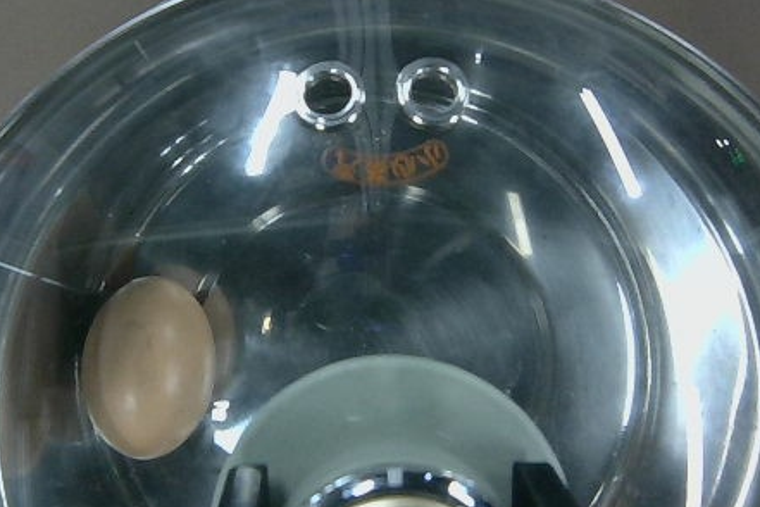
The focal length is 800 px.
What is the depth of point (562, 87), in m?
0.222
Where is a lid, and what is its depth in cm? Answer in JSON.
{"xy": [378, 150], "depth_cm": 26.2}
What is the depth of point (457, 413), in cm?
14.9
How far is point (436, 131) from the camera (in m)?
0.254
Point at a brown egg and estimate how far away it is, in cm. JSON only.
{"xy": [147, 364], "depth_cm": 25.0}
